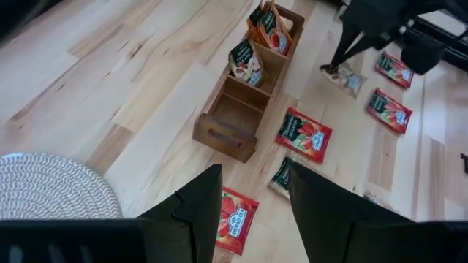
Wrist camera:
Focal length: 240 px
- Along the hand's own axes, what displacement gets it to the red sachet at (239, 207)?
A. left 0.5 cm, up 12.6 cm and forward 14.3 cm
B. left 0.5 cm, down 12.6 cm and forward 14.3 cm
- B
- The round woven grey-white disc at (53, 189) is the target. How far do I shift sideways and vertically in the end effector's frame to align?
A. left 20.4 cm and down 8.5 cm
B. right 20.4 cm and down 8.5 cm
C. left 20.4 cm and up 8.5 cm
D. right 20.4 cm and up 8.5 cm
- A
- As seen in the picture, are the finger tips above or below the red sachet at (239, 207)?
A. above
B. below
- A
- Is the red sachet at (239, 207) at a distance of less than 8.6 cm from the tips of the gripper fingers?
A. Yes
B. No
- B
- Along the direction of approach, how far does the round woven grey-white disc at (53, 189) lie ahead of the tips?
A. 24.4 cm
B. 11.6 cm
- B
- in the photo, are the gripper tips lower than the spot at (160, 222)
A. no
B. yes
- A
